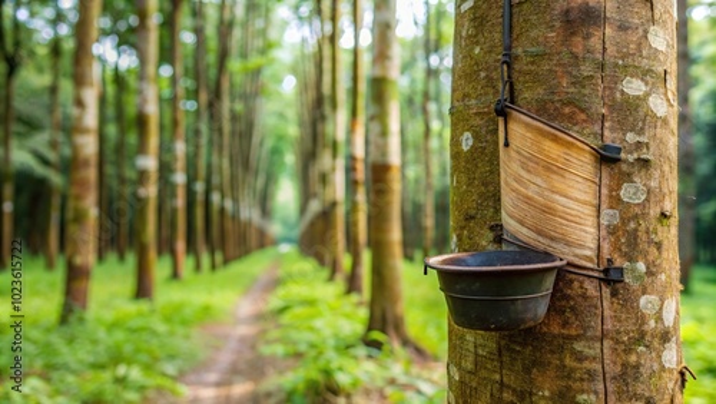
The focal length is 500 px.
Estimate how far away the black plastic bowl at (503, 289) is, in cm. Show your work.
Opposite edges: (423, 264), (566, 263)
Physical span ≈ 33.0 cm
Apparent span = √((566 − 423)² + (264 − 263)²) = 143 px
Distance from the camera = focal length × physical span / apparent span = 500 × 33.0 / 143 = 115.4 cm
